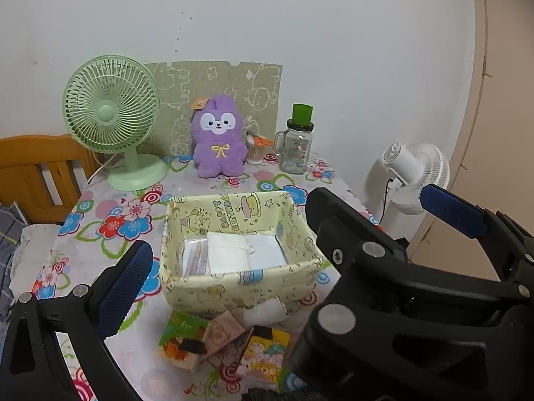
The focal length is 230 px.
Q1. Sweeping a vertical line from the image's left edge toward its right, would it reach the green desk fan before the purple plush?
A1. Yes

Q2. To make space for a caption beside the purple plush, away from the green desk fan, should the image be padded on the left or right edge?
A2. Right

